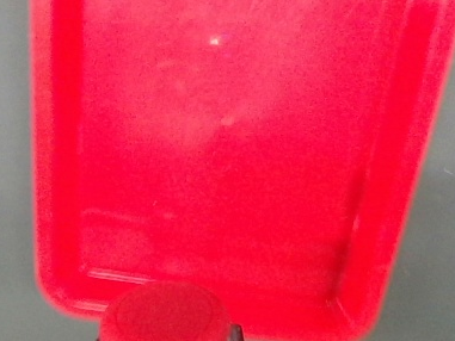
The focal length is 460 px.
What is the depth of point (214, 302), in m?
0.15
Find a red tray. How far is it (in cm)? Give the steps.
Pixel: (241, 60)
Opposite edges: (34, 126), (430, 126)
Size in pixels = 430 - 34 = 396 px
Real size ~ 26.6 cm
Distance from the camera = focal length * real size / size in pixels = 460 * 26.6 / 396 = 30.9 cm
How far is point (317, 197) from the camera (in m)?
0.35
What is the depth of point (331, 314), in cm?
36.6
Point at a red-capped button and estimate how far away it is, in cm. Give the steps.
Pixel: (167, 327)
Opposite edges: (100, 328), (228, 328)
Size in pixels = 228 - 100 = 128 px
Real size ~ 4.0 cm
Distance from the camera = focal length * real size / size in pixels = 460 * 4.0 / 128 = 14.4 cm
